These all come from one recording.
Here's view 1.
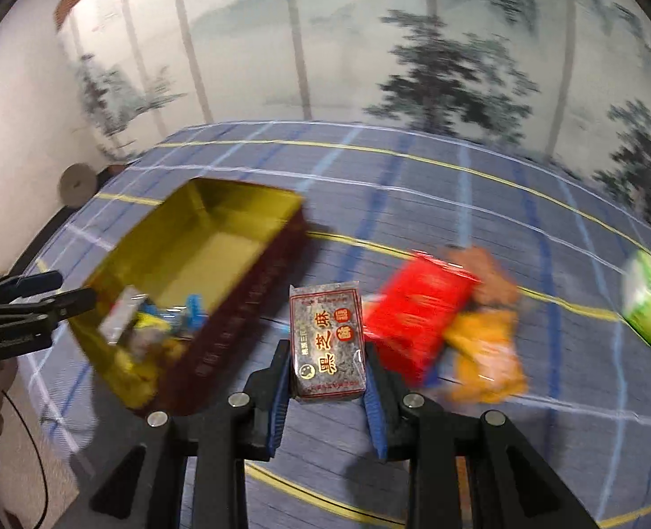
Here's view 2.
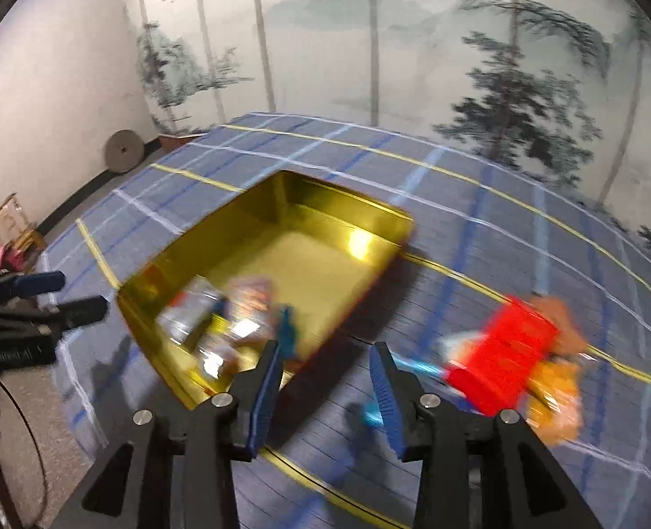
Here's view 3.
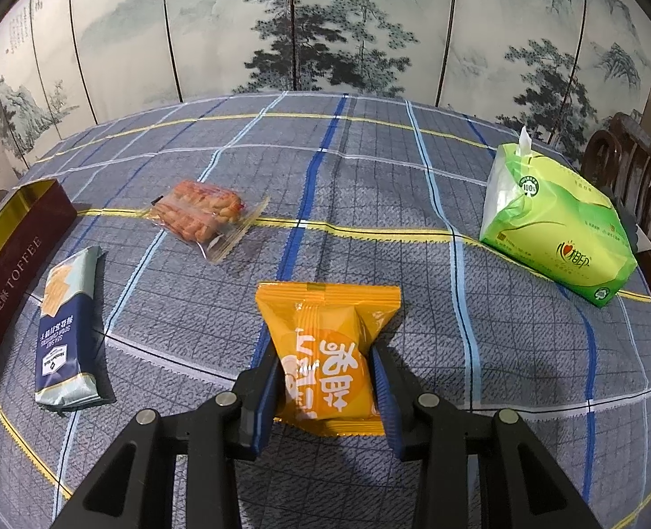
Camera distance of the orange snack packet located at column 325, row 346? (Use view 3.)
9.7 cm

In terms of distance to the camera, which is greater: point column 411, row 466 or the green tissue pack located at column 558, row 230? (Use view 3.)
the green tissue pack located at column 558, row 230

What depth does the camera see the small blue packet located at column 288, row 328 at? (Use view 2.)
20.4 cm

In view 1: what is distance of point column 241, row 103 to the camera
102.2 cm

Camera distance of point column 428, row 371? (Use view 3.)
11.9 cm

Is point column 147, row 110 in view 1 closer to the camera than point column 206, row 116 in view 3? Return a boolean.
false

